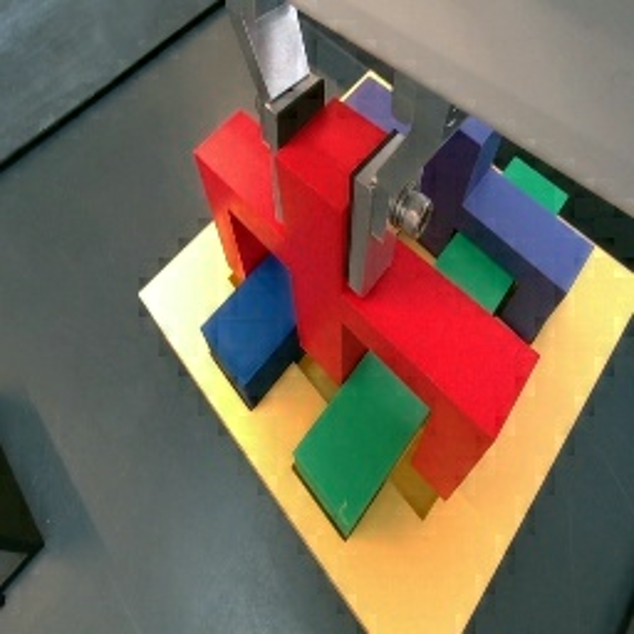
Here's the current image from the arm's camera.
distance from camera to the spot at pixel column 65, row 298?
31.6 centimeters from the camera.
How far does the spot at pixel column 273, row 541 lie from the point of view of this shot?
About 24.6 centimeters from the camera.
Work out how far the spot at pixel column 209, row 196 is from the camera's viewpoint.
Around 20.5 centimeters.
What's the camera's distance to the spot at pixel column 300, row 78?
About 13.4 centimeters from the camera.
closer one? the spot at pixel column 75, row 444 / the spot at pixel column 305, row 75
The closer one is the spot at pixel column 305, row 75.
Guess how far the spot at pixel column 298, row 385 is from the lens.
22.6 centimeters from the camera.
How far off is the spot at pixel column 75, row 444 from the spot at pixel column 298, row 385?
approx 17.1 centimeters
